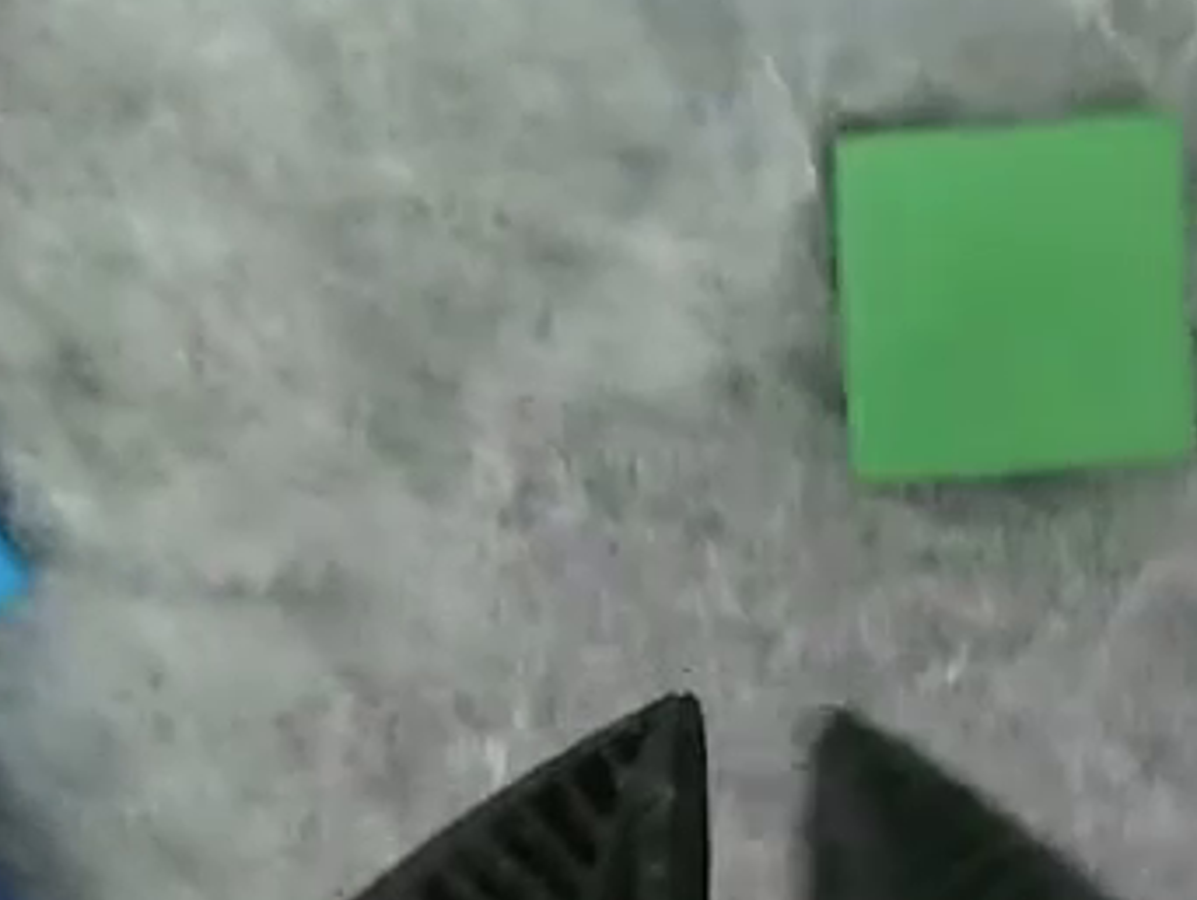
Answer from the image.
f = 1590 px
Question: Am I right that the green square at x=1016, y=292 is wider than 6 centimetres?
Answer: No

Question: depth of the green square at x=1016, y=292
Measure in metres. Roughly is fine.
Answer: The green square at x=1016, y=292 sits about 0.16 metres away.

